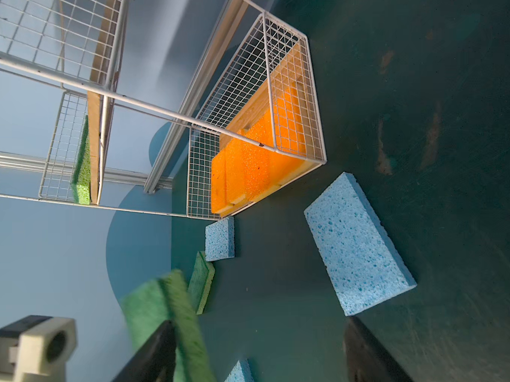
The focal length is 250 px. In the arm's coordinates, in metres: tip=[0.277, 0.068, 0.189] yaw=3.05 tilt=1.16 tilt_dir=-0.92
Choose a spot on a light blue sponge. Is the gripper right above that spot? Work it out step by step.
Light blue sponge: pixel (221, 231)
Where the gripper would land: (459, 306)
Offset right in the picture ~ -0.387 m
Offset up in the picture ~ 0.097 m
Picture right, in the arm's axes = (cos(yaw), sin(yaw)) = (cos(3.05), sin(3.05)) = (-0.996, 0.091)
Picture up, in the arm's axes = (-sin(yaw), cos(yaw)) = (-0.091, -0.996)
Move = offset right * picture right + offset up * picture up = -0.387 * (-0.996, 0.091) + 0.097 * (-0.091, -0.996) = (0.377, -0.132) m
Goal = tip + move = (0.277, 0.068) + (0.377, -0.132) = (0.654, -0.064) m
Length of the move = sqrt(0.377**2 + (-0.132)**2) = 0.399 m
Lined up (within 0.02 m)? 0.399 >= 0.02, so no
